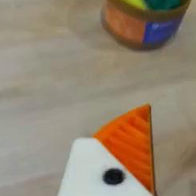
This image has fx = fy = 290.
depth diff point column 184, row 58 - point column 186, row 156 (mm) = 94
distant one of point column 193, row 193, the blue label seen at column 162, row 28 = blue label seen at column 162, row 28
larger camera distance point column 16, row 73 or point column 45, row 163 = point column 16, row 73
sensor-to-point column 174, row 6 distance (mm) = 441
real distance the blue label seen at column 162, row 28 to point column 16, row 73 (mm) = 224
point column 174, row 6 → point column 17, row 145 length (mm) = 298
